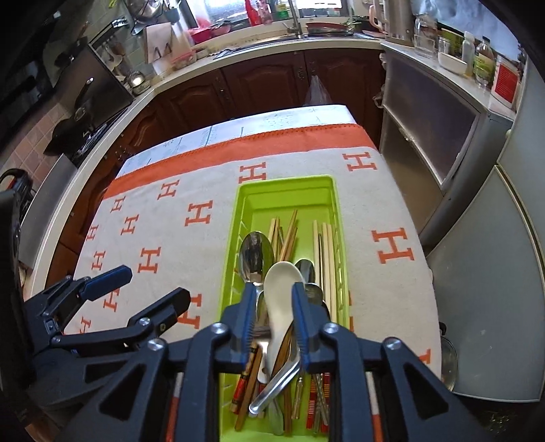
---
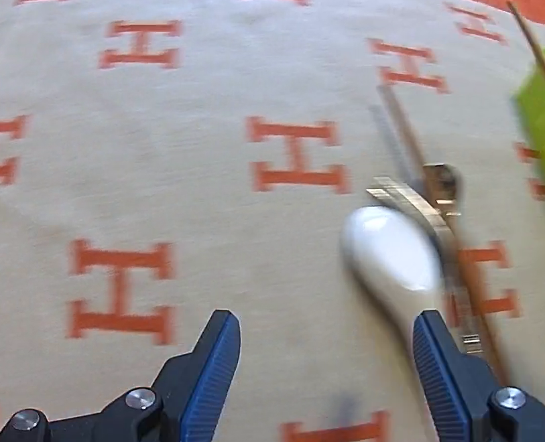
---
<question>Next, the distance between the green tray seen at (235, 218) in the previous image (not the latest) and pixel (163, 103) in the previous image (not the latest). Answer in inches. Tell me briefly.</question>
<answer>It comes to 38.4 in.</answer>
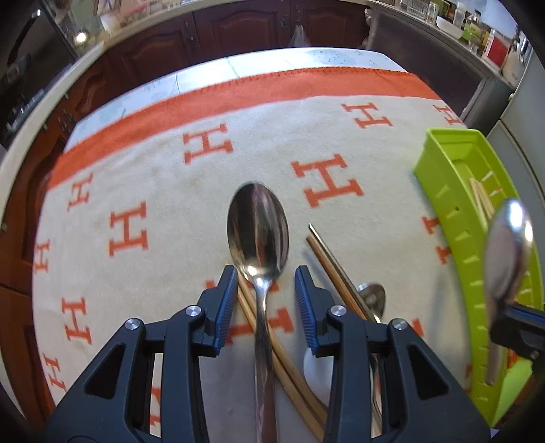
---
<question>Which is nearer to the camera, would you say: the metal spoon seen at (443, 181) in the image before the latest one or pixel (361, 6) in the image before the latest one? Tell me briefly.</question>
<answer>The metal spoon seen at (443, 181) in the image before the latest one, I think.</answer>
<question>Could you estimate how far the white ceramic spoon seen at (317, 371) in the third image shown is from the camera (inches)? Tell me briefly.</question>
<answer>It's roughly 3.7 in from the lens.</answer>
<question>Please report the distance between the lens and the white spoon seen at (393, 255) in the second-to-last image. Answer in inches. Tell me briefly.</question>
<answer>About 6.9 in from the camera.</answer>
